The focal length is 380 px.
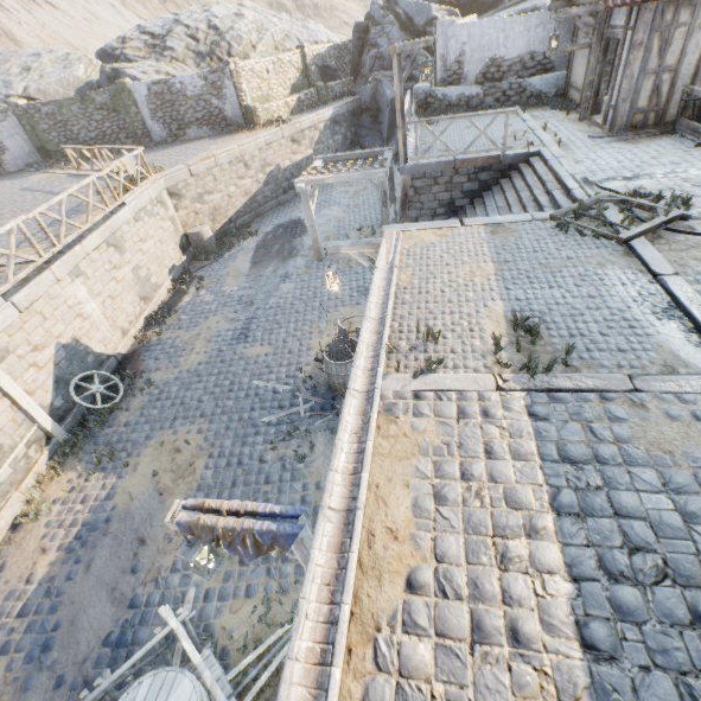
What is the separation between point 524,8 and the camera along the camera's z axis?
19.8 m

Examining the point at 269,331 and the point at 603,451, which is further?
the point at 269,331

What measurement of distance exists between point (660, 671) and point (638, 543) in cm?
82

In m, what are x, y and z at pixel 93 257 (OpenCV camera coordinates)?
(-7.59, -2.75, 11.27)

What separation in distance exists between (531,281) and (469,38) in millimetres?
14523

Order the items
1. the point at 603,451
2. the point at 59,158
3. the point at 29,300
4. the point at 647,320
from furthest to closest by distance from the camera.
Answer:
the point at 59,158 → the point at 29,300 → the point at 647,320 → the point at 603,451

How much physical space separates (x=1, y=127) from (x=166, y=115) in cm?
936

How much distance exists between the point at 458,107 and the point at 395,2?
13.1 metres

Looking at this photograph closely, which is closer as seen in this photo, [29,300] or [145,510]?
[145,510]

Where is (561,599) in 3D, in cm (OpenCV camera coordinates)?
(157, 185, 285)

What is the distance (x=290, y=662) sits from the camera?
2.79 meters

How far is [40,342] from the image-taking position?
30.4 feet

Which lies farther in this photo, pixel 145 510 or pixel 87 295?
pixel 87 295

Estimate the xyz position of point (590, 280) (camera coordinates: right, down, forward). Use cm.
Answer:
(370, -109, 576)

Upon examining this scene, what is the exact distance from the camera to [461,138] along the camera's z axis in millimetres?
13004

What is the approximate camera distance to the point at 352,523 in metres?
3.46

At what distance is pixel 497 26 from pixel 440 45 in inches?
86.4

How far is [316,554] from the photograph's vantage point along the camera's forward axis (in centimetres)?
331

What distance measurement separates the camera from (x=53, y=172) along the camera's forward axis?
20.1 meters

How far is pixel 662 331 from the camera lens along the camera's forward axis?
473cm

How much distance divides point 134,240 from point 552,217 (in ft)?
42.7

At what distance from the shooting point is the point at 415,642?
2812 millimetres

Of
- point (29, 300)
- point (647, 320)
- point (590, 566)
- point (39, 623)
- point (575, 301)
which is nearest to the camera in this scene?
point (590, 566)
